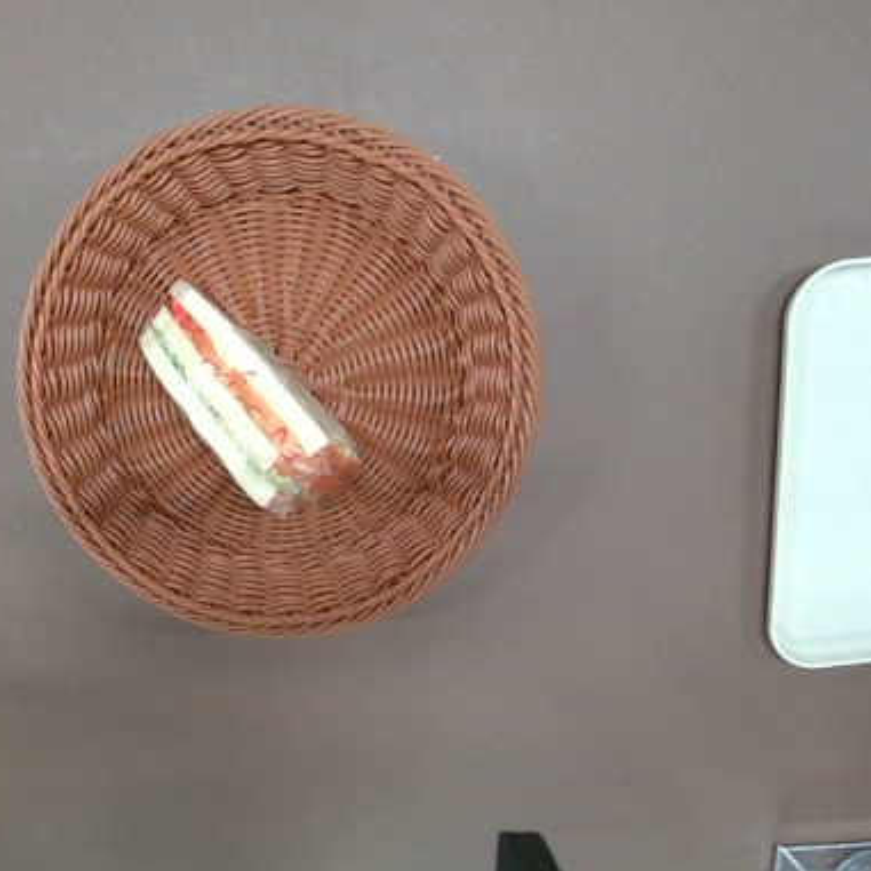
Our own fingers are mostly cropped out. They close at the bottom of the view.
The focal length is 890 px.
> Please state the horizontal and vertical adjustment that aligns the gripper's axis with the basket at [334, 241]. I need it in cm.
You'd move 3 centimetres to the right and 18 centimetres up.
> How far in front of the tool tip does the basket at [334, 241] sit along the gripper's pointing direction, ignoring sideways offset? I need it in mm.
Estimated 383 millimetres.
